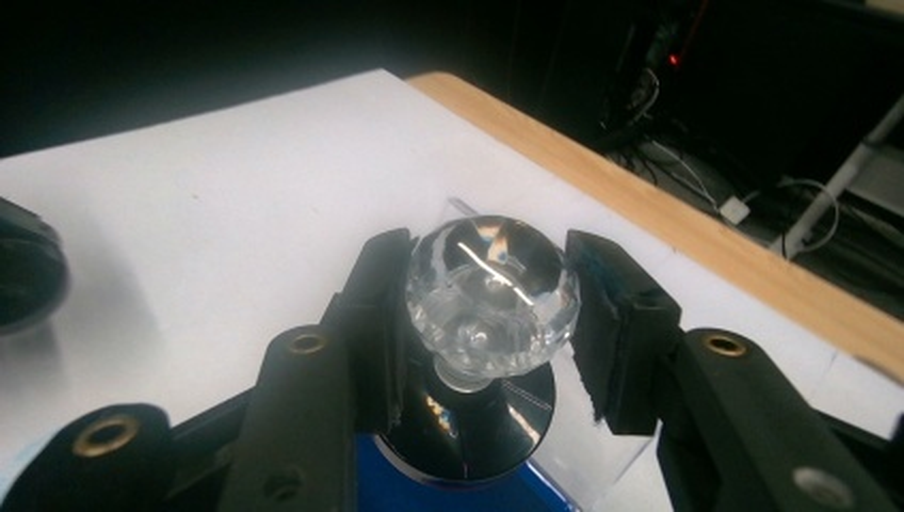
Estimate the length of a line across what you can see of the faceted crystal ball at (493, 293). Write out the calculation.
Real size ≈ 3.0 cm
Edge pixels: (419, 332), (561, 258)
Size in pixels = √((561 - 419)² + (332 - 258)²) = 160 px
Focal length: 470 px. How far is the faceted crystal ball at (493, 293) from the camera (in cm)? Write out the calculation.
Distance = focal length × real size / size in pixels = 470 × 3.0 / 160 = 8.8 cm
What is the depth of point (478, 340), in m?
0.083
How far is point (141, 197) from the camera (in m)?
0.353
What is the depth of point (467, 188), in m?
0.401
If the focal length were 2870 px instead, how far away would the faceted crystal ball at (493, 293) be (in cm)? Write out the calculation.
Distance = focal length × real size / size in pixels = 2870 × 3.0 / 160 = 53.8 cm
